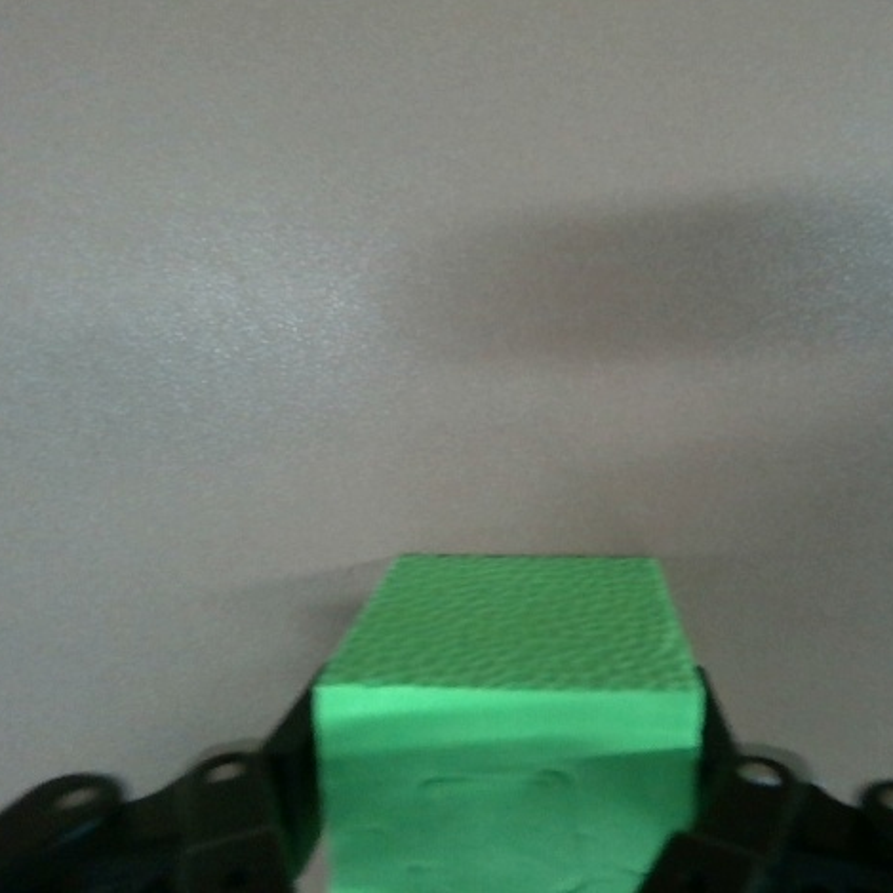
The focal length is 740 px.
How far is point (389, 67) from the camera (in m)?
0.153
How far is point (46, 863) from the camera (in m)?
0.093
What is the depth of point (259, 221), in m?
0.158
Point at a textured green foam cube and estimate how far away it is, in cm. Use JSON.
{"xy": [511, 701], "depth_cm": 11.4}
